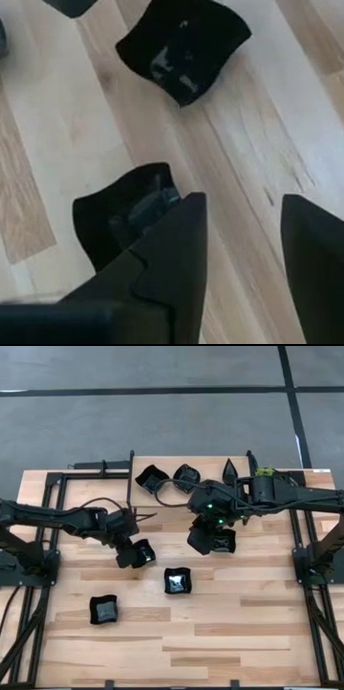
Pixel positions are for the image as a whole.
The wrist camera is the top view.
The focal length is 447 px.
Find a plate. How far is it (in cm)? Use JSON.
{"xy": [122, 213], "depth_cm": 36.3}
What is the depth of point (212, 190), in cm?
37.1
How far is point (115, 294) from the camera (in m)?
0.06
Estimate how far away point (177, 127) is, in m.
0.39
